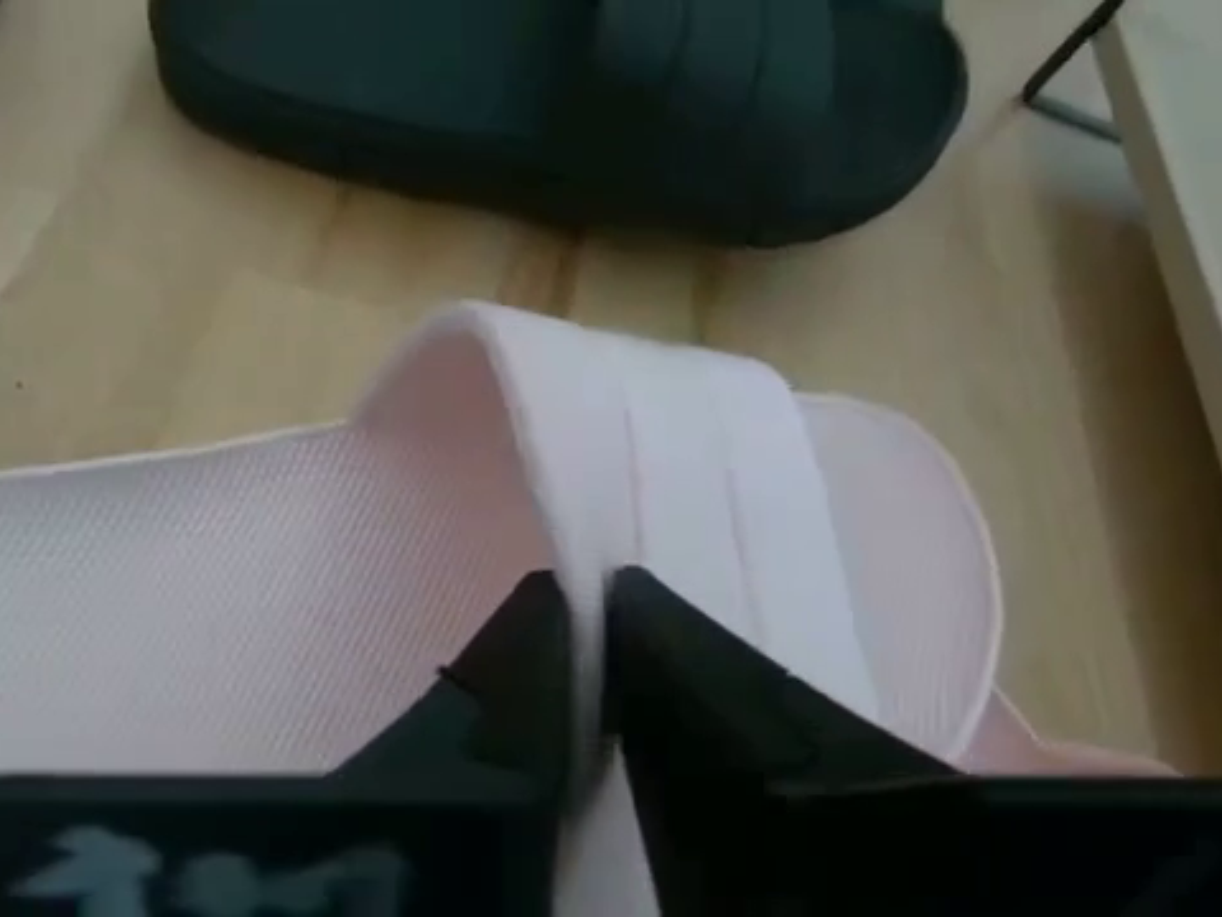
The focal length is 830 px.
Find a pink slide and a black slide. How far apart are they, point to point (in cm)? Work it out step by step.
Pink slide: at (182, 612), depth ≈ 15.4 cm
Black slide: at (737, 123), depth ≈ 20.8 cm
Difference across the image ≈ 16.5 cm
Depth difference = 20.8 − 15.4 = 5.4 cm
Straight-line distance = √(difference across the image² + depth difference²) = √(16.5² + 5.4²) = 17.4 cm
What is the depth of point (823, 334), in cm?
26.9
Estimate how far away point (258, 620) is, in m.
0.155
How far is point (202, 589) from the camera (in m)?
0.156
